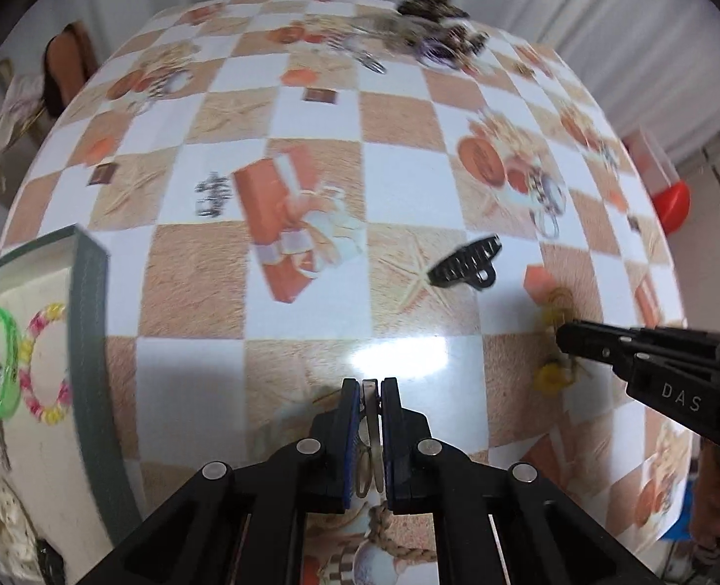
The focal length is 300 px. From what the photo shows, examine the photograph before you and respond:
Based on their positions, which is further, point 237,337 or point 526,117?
point 526,117

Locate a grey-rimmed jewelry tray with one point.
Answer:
(89,317)

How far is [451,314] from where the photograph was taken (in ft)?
0.542

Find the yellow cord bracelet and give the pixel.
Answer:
[551,374]

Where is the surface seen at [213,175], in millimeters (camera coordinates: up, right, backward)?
(75, -93, -167)

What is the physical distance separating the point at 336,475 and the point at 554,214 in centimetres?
24.5

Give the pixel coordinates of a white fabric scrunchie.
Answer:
(8, 530)

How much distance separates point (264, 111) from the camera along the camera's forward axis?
191mm

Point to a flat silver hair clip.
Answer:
(369, 416)

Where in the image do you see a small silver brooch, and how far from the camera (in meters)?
(212, 194), 0.163 meters

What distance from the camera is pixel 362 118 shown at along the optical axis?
20.2 centimetres

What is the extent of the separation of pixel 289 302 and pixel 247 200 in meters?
0.068

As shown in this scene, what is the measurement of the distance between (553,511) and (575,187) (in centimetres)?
29.1

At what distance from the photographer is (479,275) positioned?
0.545ft

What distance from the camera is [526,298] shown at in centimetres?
17.8

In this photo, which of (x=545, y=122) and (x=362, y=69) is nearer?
(x=362, y=69)

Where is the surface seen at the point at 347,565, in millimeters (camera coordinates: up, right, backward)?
(-143, -8, -112)

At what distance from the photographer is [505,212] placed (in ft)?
0.647

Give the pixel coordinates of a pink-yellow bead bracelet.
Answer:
(47,367)

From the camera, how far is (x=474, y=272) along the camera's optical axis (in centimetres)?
15.8

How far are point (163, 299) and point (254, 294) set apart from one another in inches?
2.09

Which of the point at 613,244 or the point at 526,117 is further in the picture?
the point at 526,117

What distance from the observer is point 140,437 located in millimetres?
115
